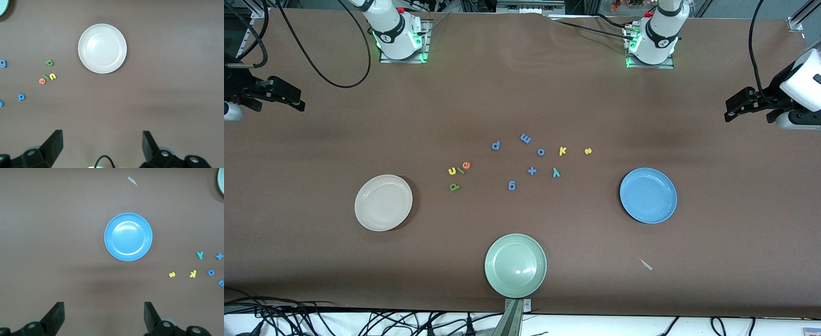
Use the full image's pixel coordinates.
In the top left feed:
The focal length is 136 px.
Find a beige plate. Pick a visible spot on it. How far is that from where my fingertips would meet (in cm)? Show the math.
Where the fingertips would meet: at (104, 134), depth ~ 16.4 cm
Beige plate: at (102, 48), depth ~ 57.2 cm
Forward = object depth - fingertip depth = 57.2 - 16.4 = 40.8 cm
Right of the fingertips ~ -3.3 cm
Down from the fingertips ~ -21.2 cm
Straight-line distance = sqrt(forward**2 + right**2 + down**2) = sqrt(40.8**2 + (-3.3)**2 + (-21.2)**2) = 46.1 cm
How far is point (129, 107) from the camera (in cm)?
62.6
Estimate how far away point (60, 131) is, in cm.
14.4
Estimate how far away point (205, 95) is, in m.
0.61
